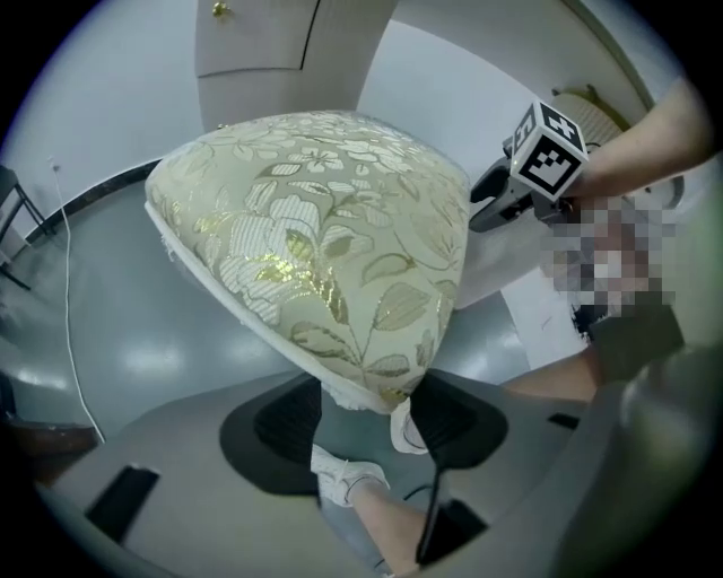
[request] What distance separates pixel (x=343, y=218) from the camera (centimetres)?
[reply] approximately 7.6 centimetres
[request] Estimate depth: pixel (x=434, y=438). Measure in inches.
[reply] approximately 2.4 inches
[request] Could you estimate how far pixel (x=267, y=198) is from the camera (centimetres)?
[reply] approximately 7.0 centimetres
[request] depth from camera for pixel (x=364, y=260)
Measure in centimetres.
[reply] approximately 7.2 centimetres
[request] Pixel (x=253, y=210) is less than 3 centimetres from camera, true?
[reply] no
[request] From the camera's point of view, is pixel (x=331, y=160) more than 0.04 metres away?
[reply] yes
